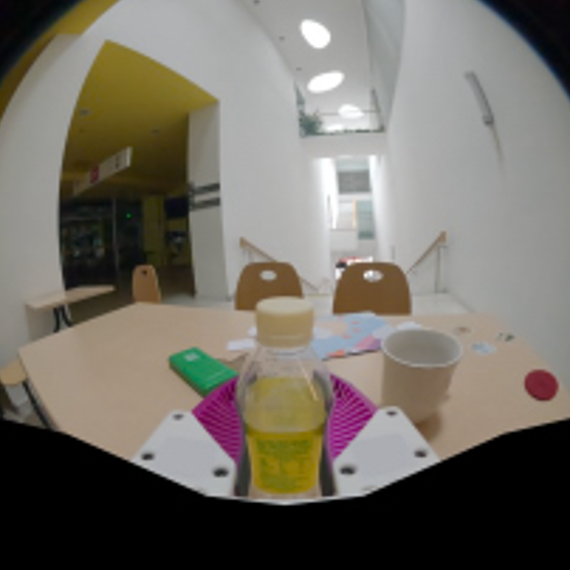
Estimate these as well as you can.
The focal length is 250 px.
**Between the spot at (371,320) and the spot at (368,382), which is nearer the lens?**
spot at (368,382)

**Which is further into the scene, the spot at (421,376) or the spot at (334,323)?**
spot at (334,323)

**i need the depth for the spot at (184,314)
Report lengths in centimetres. Round it.**
73

**Estimate the camera's range to the spot at (379,365). Report lengths in centimetres. Round it.**
40

**Along the viewing direction, how far away is the spot at (371,393) (centimetres)? Round it.**
32

**How far is it from the spot at (184,314) over to the spot at (379,365) (centimetres)? Round it.**
59

